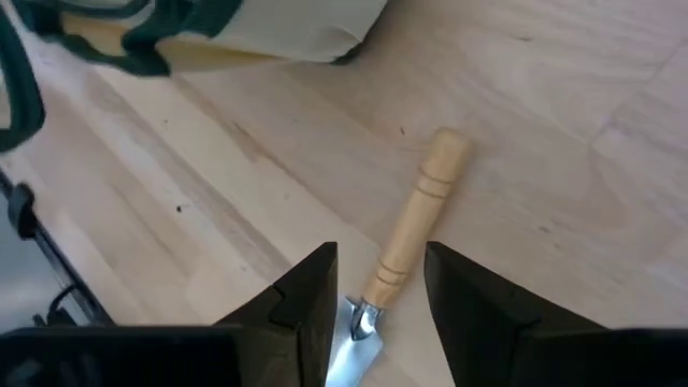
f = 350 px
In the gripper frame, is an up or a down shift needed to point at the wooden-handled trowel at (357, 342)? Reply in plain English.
In the end effector's frame, pointing straight at the wooden-handled trowel at (357, 342) requires the gripper to move down.
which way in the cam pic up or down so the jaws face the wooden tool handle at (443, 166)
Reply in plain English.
In the wrist camera image, pointing straight at the wooden tool handle at (443, 166) requires the gripper to move up.
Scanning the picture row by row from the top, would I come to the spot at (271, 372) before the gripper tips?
No.
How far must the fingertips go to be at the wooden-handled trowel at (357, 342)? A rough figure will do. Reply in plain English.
Straight-line range from the fingertips to the wooden-handled trowel at (357, 342): 0.10 m.
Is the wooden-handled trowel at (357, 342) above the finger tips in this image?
No.
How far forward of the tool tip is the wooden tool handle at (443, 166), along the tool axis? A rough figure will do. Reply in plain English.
Looking down the gripper's axis, the fingertips are behind the wooden tool handle at (443, 166) by 0.04 m.
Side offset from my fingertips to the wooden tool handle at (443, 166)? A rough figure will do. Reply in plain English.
The arm's lateral step to align the jaws with the wooden tool handle at (443, 166) is 0.03 m right.
